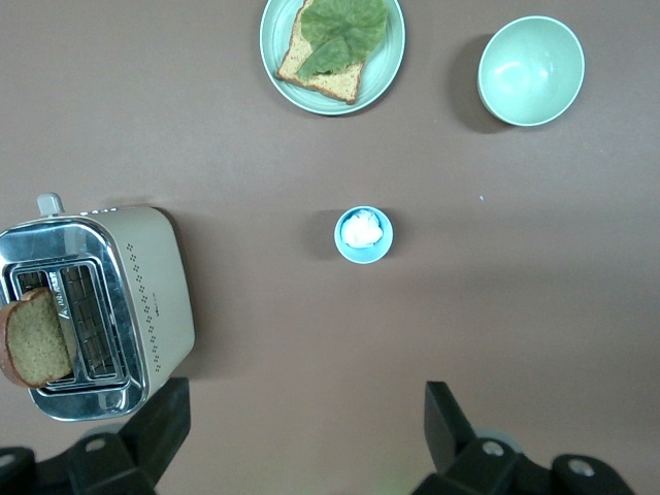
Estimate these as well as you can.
(1) To find the toaster in a copy of this photo rotated 180 degrees, should you look on the left or right?
Solution: right
(2) If the robot's leftward approach in the camera view was meant to end in line with the toaster, which error did it make, stopped short or overshot?
Solution: stopped short
